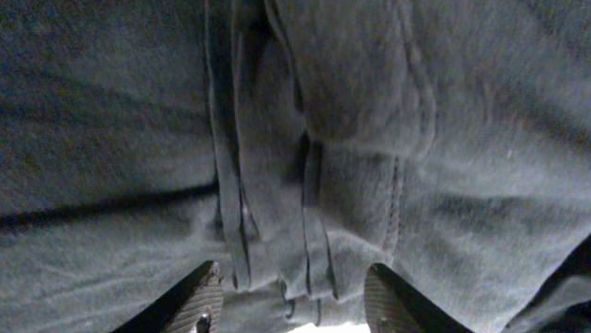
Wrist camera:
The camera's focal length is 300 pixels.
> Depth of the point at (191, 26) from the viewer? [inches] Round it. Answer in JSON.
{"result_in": 3}
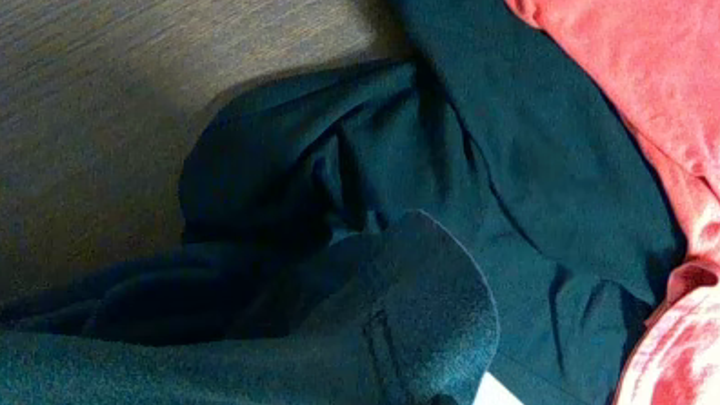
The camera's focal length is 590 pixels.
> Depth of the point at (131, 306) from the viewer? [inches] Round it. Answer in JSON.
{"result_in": 12}
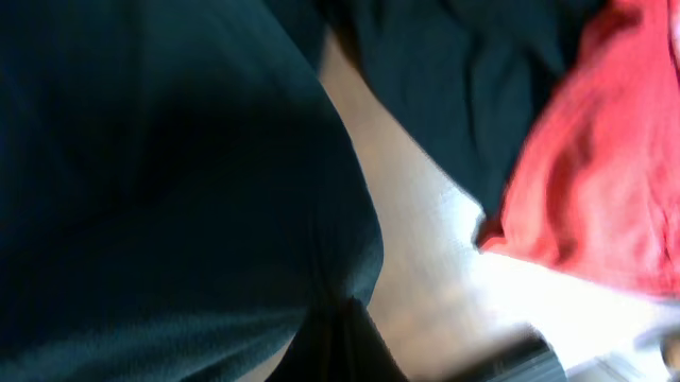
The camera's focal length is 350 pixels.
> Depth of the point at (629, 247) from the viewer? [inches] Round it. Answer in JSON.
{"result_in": 11}
